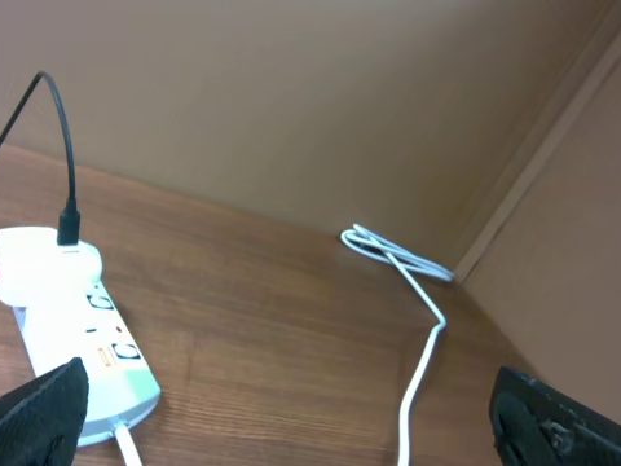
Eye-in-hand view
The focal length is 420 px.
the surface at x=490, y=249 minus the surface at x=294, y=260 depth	196 mm
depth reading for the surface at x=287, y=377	376 mm
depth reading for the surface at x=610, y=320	550 mm
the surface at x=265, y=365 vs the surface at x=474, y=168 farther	the surface at x=474, y=168
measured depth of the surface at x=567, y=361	578 mm
